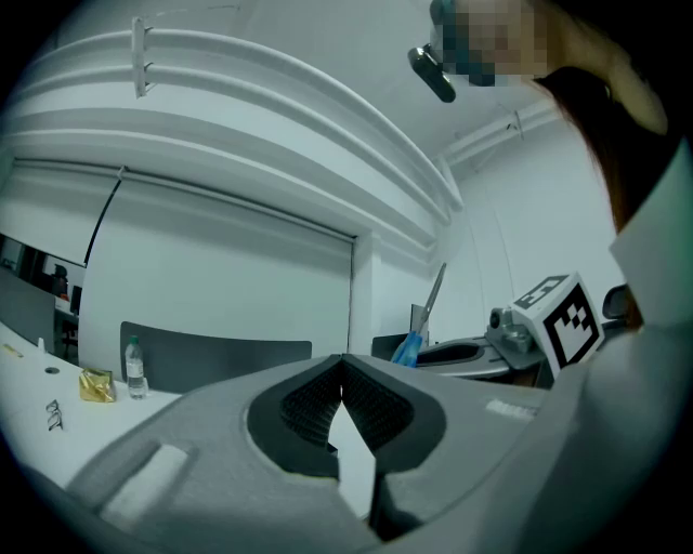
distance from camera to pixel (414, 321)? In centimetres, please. around 93 centimetres
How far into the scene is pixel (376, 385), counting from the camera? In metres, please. around 0.07 metres
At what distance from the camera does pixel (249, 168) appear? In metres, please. around 0.75 metres
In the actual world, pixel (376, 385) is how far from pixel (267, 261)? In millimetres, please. around 1031 millimetres
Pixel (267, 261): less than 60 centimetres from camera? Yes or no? no
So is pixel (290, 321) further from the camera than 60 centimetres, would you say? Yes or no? yes
